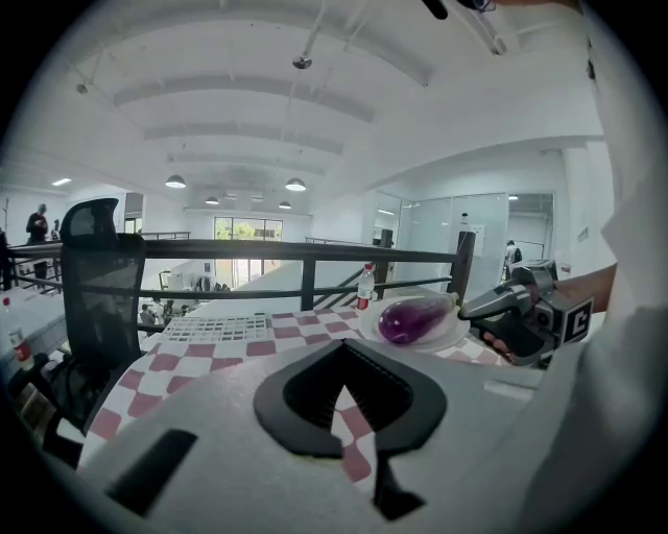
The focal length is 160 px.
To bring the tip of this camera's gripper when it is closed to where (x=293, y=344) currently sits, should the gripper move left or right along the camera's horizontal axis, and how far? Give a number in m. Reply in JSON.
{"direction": "left", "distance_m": 0.146}

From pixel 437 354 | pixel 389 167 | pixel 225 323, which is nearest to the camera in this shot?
pixel 437 354

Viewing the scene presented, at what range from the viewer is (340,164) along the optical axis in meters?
4.199

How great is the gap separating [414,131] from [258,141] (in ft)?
12.724

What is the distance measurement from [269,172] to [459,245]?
5.670 m

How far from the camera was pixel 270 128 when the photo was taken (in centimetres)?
301.3

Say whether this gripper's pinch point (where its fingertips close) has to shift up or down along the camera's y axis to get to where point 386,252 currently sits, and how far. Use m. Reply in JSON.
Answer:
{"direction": "up", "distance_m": 0.131}

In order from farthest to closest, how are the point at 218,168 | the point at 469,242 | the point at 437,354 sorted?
the point at 218,168 → the point at 469,242 → the point at 437,354

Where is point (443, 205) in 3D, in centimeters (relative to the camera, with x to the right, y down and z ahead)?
(280.3, -159.9, 360.0)

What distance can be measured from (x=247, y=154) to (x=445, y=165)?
505.5cm

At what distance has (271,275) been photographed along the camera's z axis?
6.621 ft

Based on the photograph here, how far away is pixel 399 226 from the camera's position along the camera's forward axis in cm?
449.0

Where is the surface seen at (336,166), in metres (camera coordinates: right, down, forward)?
(-0.031, -3.122, 4.459)

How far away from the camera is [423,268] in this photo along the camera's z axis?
4.102 metres

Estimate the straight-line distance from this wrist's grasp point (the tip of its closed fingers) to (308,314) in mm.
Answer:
586

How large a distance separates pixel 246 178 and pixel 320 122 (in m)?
3.181

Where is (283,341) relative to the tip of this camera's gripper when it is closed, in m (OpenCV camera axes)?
(-0.182, 0.190, 0.354)

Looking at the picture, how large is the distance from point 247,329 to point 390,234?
2.769 meters

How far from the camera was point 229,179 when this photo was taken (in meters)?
4.332

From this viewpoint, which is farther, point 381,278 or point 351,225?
point 351,225

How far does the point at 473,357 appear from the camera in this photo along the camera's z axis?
393mm

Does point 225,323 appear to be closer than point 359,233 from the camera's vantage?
Yes

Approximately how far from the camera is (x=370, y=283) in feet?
2.151

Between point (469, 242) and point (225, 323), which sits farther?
point (469, 242)

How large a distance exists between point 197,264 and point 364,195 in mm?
6005

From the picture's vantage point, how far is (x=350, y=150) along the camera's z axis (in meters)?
3.719

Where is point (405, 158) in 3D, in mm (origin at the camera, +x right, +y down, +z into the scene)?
(1093, -1743, 2139)
